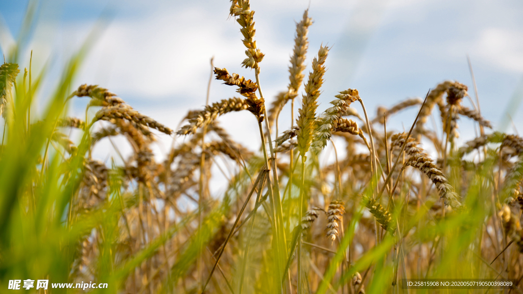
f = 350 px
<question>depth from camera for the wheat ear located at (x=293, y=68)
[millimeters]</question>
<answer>336 millimeters</answer>
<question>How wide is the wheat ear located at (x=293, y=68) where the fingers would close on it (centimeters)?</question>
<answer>1.4 centimeters</answer>
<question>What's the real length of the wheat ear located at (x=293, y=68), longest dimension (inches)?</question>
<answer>4.5 inches</answer>
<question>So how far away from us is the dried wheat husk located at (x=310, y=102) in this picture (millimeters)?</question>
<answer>235 millimeters</answer>
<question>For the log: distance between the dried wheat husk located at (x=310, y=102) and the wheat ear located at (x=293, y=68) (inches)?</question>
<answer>4.3 inches</answer>
